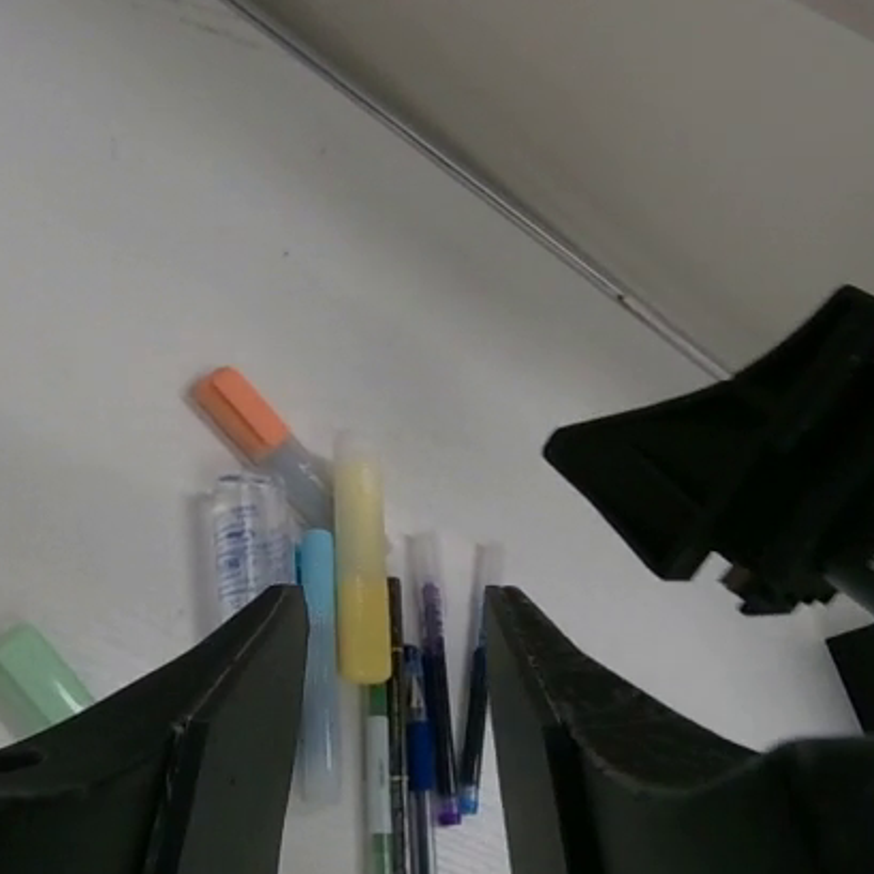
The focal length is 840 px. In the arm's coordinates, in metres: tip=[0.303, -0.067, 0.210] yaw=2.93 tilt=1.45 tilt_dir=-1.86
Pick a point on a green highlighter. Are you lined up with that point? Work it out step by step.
Green highlighter: pixel (30, 687)
Going straight down, the gripper lands at: (108, 803)
Offset right in the image ≈ -0.036 m
Offset up in the image ≈ 0.033 m
Image right, in the arm's axes = (cos(yaw), sin(yaw)) = (cos(2.93), sin(2.93)) = (-0.978, 0.210)
Image up, in the arm's axes = (-sin(yaw), cos(yaw)) = (-0.210, -0.978)
Move = offset right × image right + offset up × image up = -0.036 × (-0.978, 0.210) + 0.033 × (-0.210, -0.978) = (0.028, -0.040) m
Target = tip + move = (0.303, -0.067) + (0.028, -0.040) = (0.331, -0.107) m
Length of the move = √(0.028² + (-0.040)²) = 0.049 m
Lined up (within 0.02 m)? 0.049 ≥ 0.02, so no
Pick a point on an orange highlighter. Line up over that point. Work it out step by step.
Orange highlighter: pixel (231, 402)
Going straight down, the gripper lands at: (108, 803)
Offset right in the image ≈ 0.019 m
Offset up in the image ≈ 0.175 m
Image right, in the arm's axes = (cos(yaw), sin(yaw)) = (cos(2.93), sin(2.93)) = (-0.978, 0.210)
Image up, in the arm's axes = (-sin(yaw), cos(yaw)) = (-0.210, -0.978)
Move = offset right × image right + offset up × image up = 0.019 × (-0.978, 0.210) + 0.175 × (-0.210, -0.978) = (-0.055, -0.167) m
Target = tip + move = (0.303, -0.067) + (-0.055, -0.167) = (0.248, -0.234) m
Length of the move = √((-0.055)² + (-0.167)²) = 0.176 m
Lined up already (within 0.02 m)? 0.176 ≥ 0.02, so no
